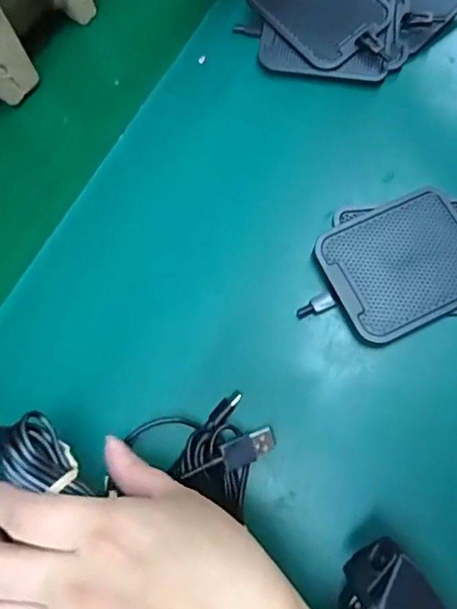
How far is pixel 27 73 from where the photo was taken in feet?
1.236

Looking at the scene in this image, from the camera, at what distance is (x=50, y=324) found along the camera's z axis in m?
0.376

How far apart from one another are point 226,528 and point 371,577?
67mm

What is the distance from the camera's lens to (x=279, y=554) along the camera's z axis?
310 millimetres

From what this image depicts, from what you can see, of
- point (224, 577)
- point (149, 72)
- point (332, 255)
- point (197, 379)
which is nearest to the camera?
point (224, 577)

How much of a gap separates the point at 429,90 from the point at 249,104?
147mm

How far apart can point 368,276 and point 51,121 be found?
30.1cm

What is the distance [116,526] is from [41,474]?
0.056 meters

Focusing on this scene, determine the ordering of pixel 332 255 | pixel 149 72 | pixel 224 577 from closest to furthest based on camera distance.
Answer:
pixel 224 577 → pixel 332 255 → pixel 149 72

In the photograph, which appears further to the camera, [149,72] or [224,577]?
[149,72]

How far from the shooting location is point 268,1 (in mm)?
366

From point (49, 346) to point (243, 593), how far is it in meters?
0.211

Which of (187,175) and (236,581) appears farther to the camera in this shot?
(187,175)

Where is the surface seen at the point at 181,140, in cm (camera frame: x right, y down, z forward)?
(-3.9, -13.7, 40.4)

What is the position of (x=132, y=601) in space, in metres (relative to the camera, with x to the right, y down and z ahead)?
(-0.038, 0.114, 0.231)

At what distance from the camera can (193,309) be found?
1.330ft

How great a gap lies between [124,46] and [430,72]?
26.9 cm

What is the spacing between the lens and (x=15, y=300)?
1.222 feet

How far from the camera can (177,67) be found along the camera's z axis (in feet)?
1.257

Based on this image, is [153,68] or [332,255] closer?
[332,255]

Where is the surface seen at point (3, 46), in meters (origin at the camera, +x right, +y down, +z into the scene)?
(-0.161, -0.185, 0.344)

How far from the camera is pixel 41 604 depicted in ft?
0.783

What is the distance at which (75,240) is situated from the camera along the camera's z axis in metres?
0.391
